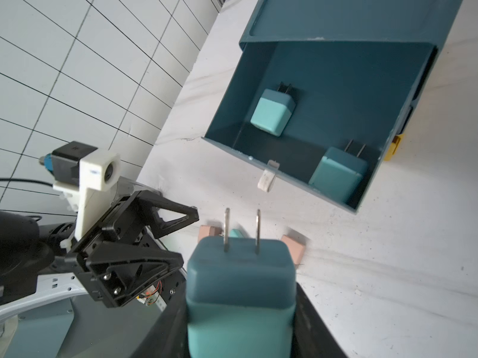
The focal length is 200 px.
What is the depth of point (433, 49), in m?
0.155
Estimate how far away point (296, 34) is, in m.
0.201
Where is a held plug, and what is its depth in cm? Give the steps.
Location: (241, 279)
Opposite edges: (186, 283), (295, 282)
Span in pixels = sqrt((295 - 186)^2 + (283 - 282)^2) = 109 px
Actual span: about 4.1 cm
Depth = focal length * actual span / span in pixels = 200 * 4.1 / 109 = 7.5 cm
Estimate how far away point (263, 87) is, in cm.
27.7
